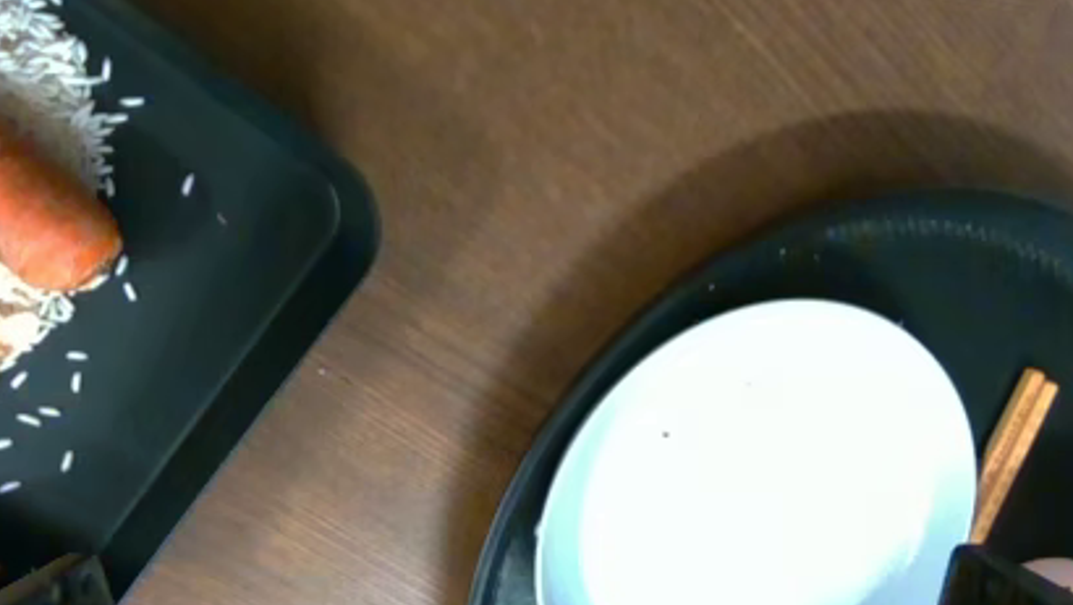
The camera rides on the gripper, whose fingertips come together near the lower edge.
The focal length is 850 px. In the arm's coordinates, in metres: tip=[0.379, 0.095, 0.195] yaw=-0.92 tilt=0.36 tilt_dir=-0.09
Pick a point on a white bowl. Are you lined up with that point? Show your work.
White bowl: at (760, 504)
Spot straight below the gripper: (381, 284)
Error right in the picture ≈ 0.149 m
Error up in the picture ≈ -0.095 m
Picture right, in the arm's axes = (cos(yaw), sin(yaw)) = (cos(-0.92), sin(-0.92)) = (0.606, -0.796)
Picture up, in the arm's axes = (-sin(yaw), cos(yaw)) = (0.796, 0.606)
Move = error right * picture right + error up * picture up = 0.149 * (0.606, -0.796) + (-0.095) * (0.796, 0.606) = (0.015, -0.176) m
New position = tip + move = (0.379, 0.095) + (0.015, -0.176) = (0.394, -0.081) m
Distance to move = sqrt(0.015^2 + (-0.176)^2) = 0.177 m
Lined up (within 0.02 m)? 0.177 >= 0.02, so no
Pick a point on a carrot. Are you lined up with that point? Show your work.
Carrot: at (35, 216)
Spot straight below the gripper: (381, 284)
Error right in the picture ≈ -0.095 m
Error up in the picture ≈ 0.028 m
Picture right, in the arm's axes = (cos(yaw), sin(yaw)) = (cos(-0.92), sin(-0.92)) = (0.606, -0.796)
Picture up, in the arm's axes = (-sin(yaw), cos(yaw)) = (0.796, 0.606)
Move = error right * picture right + error up * picture up = -0.095 * (0.606, -0.796) + 0.028 * (0.796, 0.606) = (-0.035, 0.093) m
New position = tip + move = (0.379, 0.095) + (-0.035, 0.093) = (0.344, 0.188) m
Distance to move = sqrt((-0.035)^2 + 0.093^2) = 0.099 m
Lined up (within 0.02 m)? 0.099 >= 0.02, so no
